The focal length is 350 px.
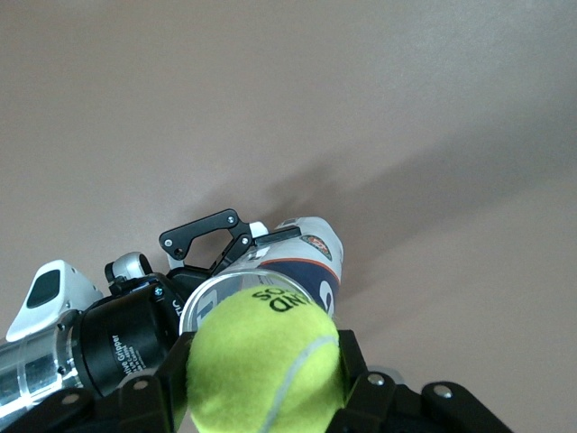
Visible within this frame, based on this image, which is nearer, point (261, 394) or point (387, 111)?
point (261, 394)

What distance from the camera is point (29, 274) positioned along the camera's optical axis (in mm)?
478

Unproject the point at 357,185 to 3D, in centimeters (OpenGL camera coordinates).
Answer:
(7.0, 3.4, -36.5)

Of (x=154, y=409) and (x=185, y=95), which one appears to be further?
(x=185, y=95)

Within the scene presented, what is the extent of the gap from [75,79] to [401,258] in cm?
42.0

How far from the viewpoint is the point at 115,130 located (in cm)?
40.2

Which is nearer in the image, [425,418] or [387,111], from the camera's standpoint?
[425,418]

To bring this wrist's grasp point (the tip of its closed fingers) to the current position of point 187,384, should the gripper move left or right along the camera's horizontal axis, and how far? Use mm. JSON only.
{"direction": "left", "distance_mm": 28}

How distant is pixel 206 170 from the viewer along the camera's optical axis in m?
0.392

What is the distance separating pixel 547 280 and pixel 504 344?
82 mm

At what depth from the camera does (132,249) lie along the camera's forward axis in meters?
0.433

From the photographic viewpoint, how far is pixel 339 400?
0.124 meters

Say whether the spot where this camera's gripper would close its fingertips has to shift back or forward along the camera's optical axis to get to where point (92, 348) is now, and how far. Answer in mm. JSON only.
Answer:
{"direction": "forward", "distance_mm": 84}

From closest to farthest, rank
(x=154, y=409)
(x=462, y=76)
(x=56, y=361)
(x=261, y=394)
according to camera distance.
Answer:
(x=154, y=409)
(x=261, y=394)
(x=56, y=361)
(x=462, y=76)

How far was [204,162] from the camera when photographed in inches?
15.37

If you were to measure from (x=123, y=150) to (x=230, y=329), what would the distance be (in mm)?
349

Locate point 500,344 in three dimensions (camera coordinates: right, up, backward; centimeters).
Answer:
(22.8, -13.7, -37.6)

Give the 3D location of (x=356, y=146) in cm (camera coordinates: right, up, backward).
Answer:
(6.7, 7.3, -35.7)

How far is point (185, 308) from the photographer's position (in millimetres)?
212

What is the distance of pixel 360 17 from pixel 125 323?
1.100 feet

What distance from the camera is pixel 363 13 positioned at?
0.327 m

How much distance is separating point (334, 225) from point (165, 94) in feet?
0.768

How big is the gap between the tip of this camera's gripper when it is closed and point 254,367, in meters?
0.046

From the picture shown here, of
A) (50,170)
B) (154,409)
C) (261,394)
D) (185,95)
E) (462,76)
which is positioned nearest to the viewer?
(154,409)

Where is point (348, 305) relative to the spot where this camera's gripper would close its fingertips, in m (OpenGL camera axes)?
(0.076, -0.040, -0.234)

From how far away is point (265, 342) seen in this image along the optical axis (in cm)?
12.3

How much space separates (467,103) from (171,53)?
0.998 feet
